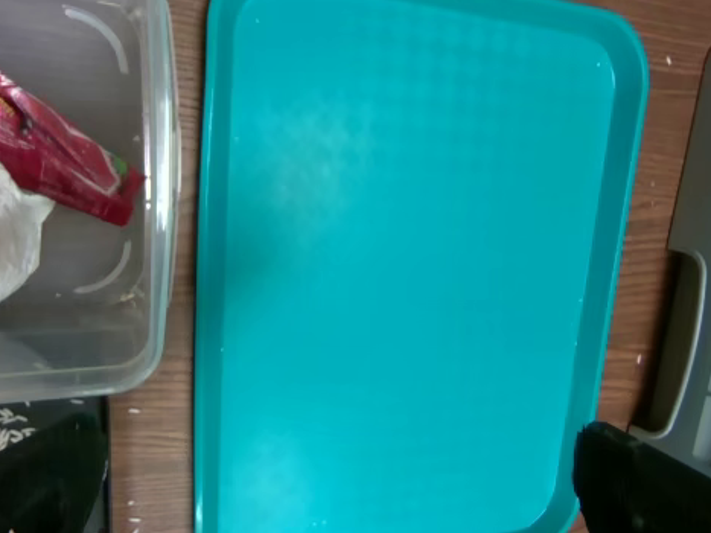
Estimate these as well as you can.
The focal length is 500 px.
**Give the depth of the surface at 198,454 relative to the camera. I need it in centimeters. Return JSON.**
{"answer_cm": 29.6}

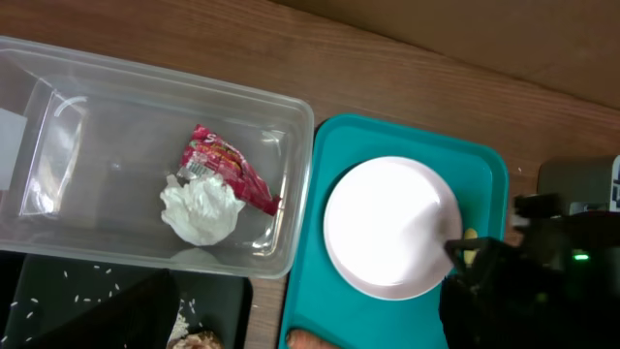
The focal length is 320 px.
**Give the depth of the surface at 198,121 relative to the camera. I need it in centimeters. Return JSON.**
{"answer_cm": 40.4}

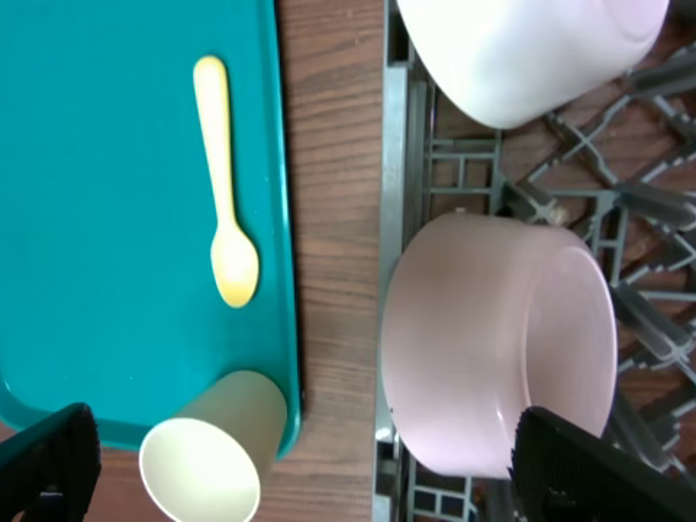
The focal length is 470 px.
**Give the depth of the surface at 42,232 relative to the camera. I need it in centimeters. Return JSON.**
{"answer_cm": 34.8}

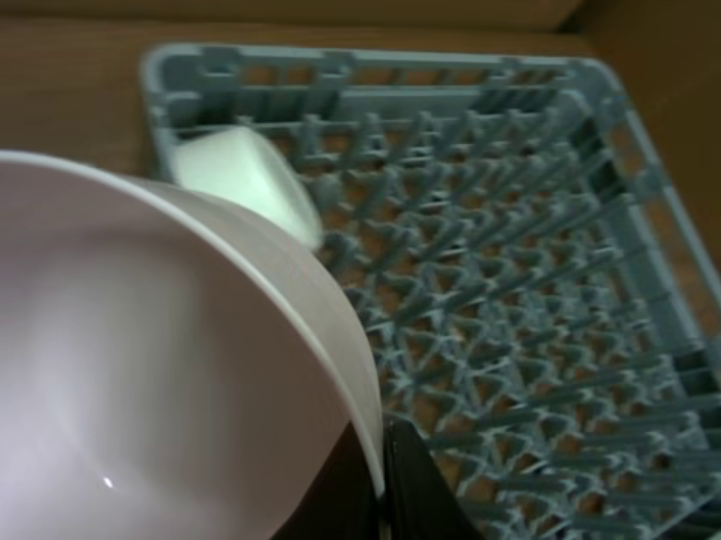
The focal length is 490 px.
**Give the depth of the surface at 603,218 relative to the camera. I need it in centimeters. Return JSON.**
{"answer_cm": 53.0}

